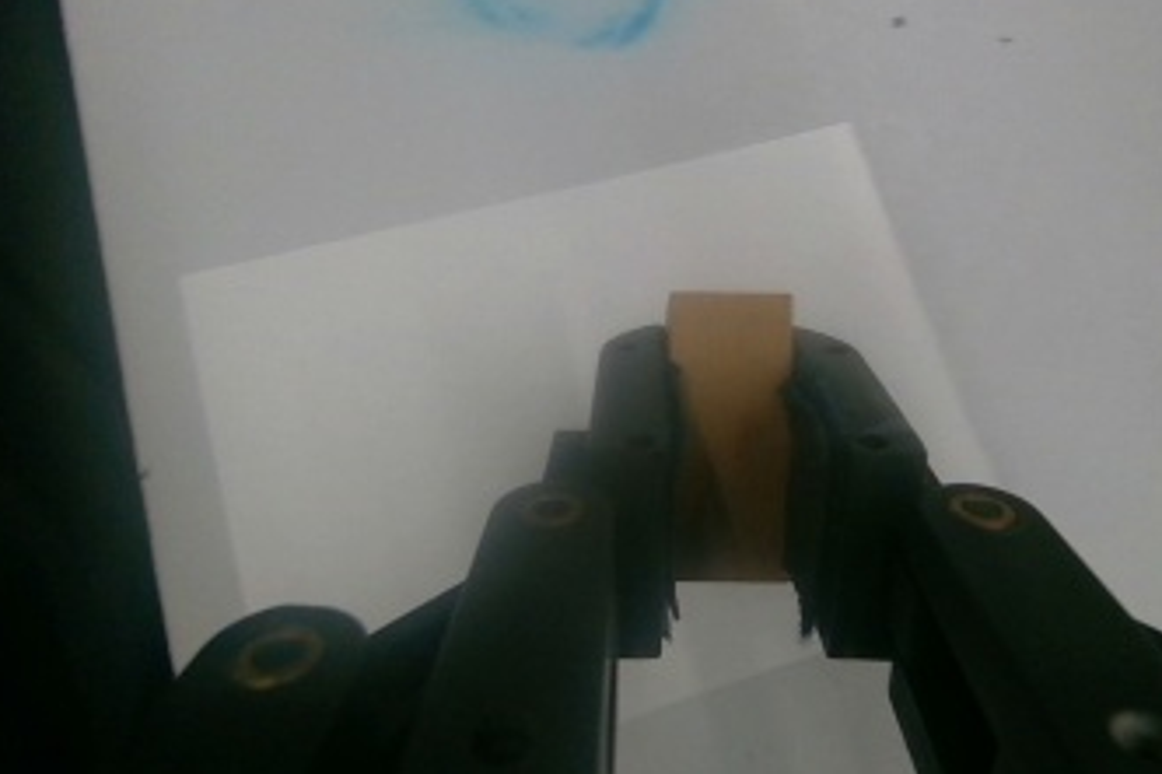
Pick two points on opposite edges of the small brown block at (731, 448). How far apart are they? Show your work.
Real size: about 3.5 cm
Edges: (731, 295), (731, 579)
Apparent size = 579 - 295 = 284 px
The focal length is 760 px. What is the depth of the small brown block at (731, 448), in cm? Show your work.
Depth = focal length * real size / apparent size = 760 * 3.5 / 284 = 9.4 cm
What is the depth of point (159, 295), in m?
0.15
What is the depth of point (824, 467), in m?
0.08
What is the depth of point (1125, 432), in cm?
17.2
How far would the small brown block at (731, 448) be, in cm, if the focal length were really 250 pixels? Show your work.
Depth = focal length * real size / apparent size = 250 * 3.5 / 284 = 3.1 cm
